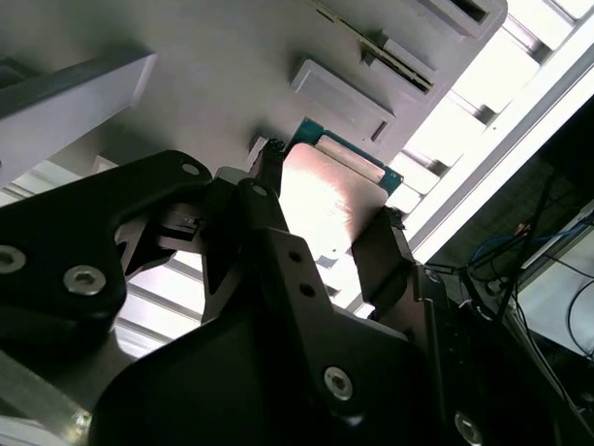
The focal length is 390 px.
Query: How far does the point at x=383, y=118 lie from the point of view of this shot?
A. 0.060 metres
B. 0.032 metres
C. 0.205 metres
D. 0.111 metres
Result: C. 0.205 metres
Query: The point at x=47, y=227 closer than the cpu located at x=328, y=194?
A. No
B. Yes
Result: B. Yes
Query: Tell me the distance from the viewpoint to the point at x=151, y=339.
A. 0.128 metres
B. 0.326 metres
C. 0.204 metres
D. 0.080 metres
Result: B. 0.326 metres
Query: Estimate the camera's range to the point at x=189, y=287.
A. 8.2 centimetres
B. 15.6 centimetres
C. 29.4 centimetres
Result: C. 29.4 centimetres
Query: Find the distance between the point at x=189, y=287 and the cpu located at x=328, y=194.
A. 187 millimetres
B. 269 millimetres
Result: A. 187 millimetres
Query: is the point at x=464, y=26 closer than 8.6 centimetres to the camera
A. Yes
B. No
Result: B. No
